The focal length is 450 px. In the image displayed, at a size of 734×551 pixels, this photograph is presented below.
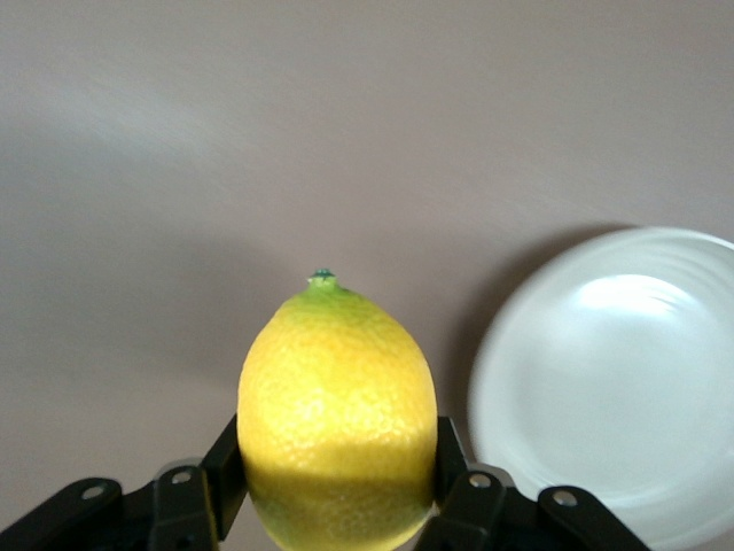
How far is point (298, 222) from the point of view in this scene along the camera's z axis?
25.7 cm

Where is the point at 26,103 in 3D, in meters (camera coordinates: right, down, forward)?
(-0.188, -0.096, 0.241)

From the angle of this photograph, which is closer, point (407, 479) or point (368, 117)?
point (407, 479)

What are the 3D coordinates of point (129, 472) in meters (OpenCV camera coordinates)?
(-0.154, 0.122, 0.281)

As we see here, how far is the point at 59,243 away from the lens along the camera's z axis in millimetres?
255

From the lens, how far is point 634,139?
0.836 feet

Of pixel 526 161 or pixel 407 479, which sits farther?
pixel 526 161

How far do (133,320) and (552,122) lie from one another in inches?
10.65

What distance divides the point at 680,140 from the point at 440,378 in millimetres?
198

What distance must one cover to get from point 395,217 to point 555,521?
0.611 ft

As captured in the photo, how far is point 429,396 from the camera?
0.446 ft

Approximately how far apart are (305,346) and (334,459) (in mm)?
31

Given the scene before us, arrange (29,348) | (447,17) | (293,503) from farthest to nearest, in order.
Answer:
(29,348) > (447,17) > (293,503)

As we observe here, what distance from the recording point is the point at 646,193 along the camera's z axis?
0.26 metres

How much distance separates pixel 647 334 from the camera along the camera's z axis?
0.852 ft

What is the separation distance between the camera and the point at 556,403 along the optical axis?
26.3 cm

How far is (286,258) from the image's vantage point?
0.26 metres

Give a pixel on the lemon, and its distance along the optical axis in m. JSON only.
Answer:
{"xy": [336, 413], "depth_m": 0.115}
